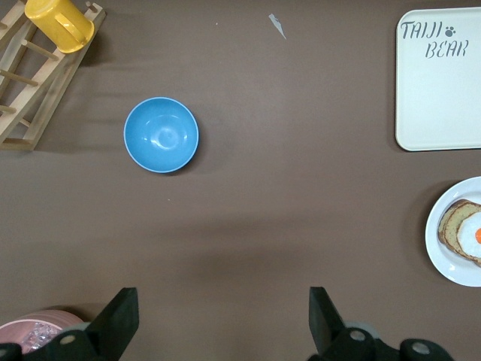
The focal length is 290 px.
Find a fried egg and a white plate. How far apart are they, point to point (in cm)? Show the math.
Fried egg: at (470, 229), depth ≈ 56.7 cm
White plate: at (455, 267), depth ≈ 58.4 cm
Offset in the image plane ≈ 8.2 cm
Depth offset = 58.4 - 56.7 = 1.7 cm
Total distance = √(offset in the image plane² + depth offset²) = √(8.2² + 1.7²) = 8.4 cm
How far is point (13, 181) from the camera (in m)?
0.578
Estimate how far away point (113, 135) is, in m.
0.571
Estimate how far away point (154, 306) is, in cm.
60.7
